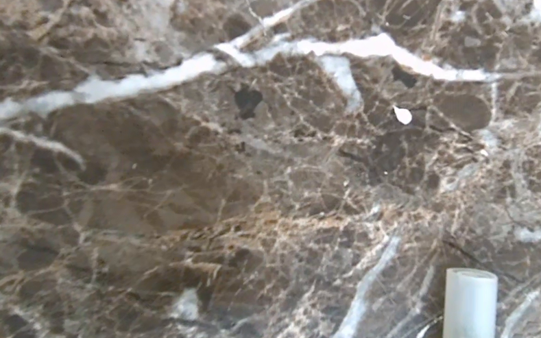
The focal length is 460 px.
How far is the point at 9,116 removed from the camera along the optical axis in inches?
4.96

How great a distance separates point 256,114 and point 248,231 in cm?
3.2

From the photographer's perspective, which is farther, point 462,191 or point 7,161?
point 462,191

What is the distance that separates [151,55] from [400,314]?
0.340 ft

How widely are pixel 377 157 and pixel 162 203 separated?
6.5 centimetres

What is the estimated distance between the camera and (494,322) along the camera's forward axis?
14.9cm

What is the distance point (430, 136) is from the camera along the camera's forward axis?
0.474 ft

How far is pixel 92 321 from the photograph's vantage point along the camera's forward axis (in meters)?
0.131

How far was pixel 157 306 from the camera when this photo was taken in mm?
133

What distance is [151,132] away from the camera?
0.431 feet

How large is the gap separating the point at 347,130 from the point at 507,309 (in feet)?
0.260

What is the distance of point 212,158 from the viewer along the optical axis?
0.134 m

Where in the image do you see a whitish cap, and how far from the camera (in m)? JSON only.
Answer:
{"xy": [466, 335], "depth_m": 0.138}

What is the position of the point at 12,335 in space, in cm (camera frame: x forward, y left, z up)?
(12.8, 6.4, -3.8)

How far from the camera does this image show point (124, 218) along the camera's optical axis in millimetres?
131

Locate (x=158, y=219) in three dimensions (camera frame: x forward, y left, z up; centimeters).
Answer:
(13.2, 3.0, -1.2)
